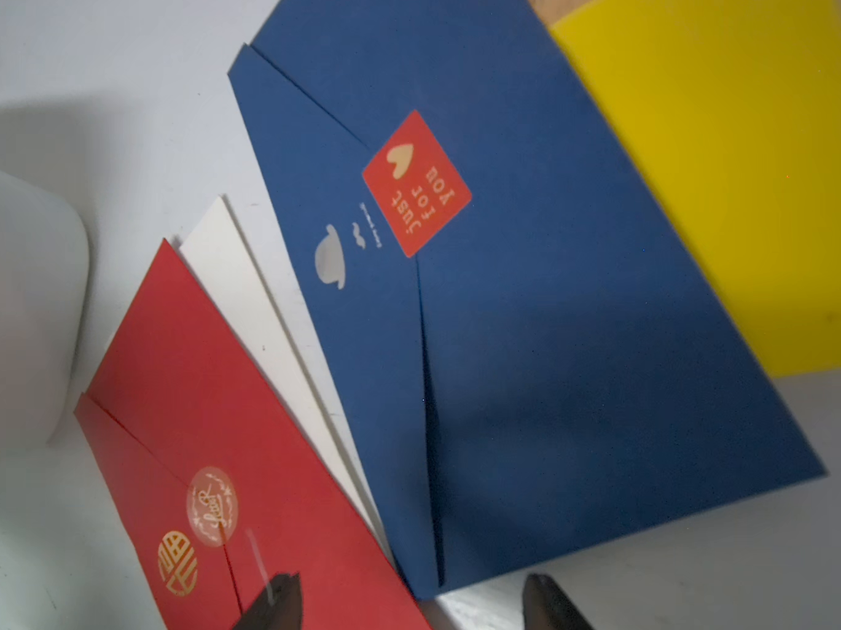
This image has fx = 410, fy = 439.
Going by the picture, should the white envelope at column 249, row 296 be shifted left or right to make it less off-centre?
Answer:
Right
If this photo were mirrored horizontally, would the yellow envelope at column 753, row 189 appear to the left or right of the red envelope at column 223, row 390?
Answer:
Left
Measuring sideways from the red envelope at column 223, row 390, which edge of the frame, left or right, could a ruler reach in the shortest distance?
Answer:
Left
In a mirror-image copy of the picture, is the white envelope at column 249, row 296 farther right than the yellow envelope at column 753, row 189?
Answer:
Yes
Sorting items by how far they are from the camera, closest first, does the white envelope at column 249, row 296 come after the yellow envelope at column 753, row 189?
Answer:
Yes
